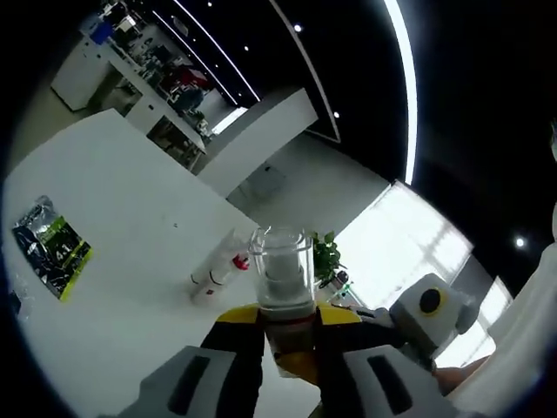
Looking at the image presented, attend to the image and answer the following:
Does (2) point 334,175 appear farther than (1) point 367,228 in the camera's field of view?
Yes

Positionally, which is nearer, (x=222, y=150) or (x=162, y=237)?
(x=162, y=237)

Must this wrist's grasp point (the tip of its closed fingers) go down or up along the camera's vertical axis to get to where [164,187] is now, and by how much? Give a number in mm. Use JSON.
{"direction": "up", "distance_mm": 168}

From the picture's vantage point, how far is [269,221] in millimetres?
3205

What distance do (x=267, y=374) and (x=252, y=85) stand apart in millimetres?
5251

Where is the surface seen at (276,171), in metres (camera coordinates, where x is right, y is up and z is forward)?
(-0.206, 0.974, 3.545)

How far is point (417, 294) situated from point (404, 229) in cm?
262.5

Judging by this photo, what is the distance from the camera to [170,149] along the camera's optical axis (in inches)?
102.68

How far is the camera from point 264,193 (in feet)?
11.326

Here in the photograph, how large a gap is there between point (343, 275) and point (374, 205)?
2.019 metres

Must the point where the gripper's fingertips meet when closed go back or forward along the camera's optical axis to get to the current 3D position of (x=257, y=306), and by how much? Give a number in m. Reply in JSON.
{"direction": "back", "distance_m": 0.025}

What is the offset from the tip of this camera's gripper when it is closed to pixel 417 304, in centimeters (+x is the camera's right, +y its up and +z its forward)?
(12.4, -2.7, 0.2)

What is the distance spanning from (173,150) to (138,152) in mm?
2776

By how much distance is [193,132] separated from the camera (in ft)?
7.840

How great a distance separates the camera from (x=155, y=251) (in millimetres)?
323

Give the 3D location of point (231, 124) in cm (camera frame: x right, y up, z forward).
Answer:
(-92.7, 163.0, 271.4)

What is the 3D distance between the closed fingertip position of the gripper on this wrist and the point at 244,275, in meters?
0.530

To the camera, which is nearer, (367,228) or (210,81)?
(367,228)

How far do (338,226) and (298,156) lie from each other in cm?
176.3

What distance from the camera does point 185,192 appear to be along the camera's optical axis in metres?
0.689

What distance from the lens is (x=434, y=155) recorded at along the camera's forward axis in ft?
5.439

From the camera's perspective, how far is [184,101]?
2.868 meters

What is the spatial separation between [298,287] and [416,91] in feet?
5.857

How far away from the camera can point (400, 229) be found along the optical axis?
2271 mm

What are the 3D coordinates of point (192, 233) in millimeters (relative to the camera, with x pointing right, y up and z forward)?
(-294, -41, 522)

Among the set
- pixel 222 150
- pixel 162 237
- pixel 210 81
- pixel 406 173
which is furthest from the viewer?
pixel 210 81

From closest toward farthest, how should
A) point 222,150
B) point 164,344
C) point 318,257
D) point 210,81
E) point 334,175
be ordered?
point 164,344
point 318,257
point 222,150
point 334,175
point 210,81
